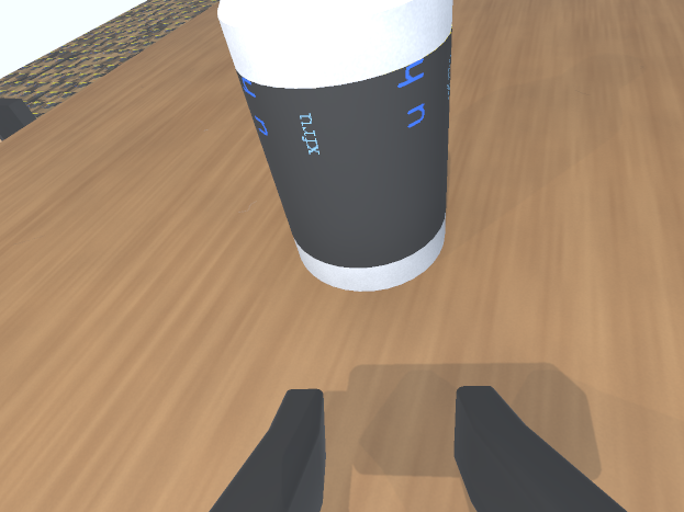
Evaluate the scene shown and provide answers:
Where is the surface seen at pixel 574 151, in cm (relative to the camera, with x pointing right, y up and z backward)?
(12.0, 5.4, -21.0)

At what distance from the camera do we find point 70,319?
18.6cm

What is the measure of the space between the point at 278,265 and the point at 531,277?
0.108m

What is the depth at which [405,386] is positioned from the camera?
13.9cm

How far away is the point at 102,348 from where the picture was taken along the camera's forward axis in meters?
0.171

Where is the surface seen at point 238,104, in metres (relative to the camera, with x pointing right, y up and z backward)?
(-0.080, 0.117, -0.313)

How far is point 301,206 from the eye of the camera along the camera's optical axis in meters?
0.145

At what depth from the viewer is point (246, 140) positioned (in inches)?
10.73

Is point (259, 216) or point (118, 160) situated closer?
point (259, 216)

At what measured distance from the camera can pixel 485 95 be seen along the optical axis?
26.3 cm

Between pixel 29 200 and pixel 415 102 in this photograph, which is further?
pixel 29 200

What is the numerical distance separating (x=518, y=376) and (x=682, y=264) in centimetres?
8.2

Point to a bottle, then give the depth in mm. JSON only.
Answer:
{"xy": [350, 122], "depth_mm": 114}

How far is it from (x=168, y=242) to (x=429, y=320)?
140 mm

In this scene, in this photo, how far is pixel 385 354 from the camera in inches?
5.85

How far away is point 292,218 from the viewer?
15.8 centimetres

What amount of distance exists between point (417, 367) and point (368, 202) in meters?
0.061

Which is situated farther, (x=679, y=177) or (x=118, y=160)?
(x=118, y=160)
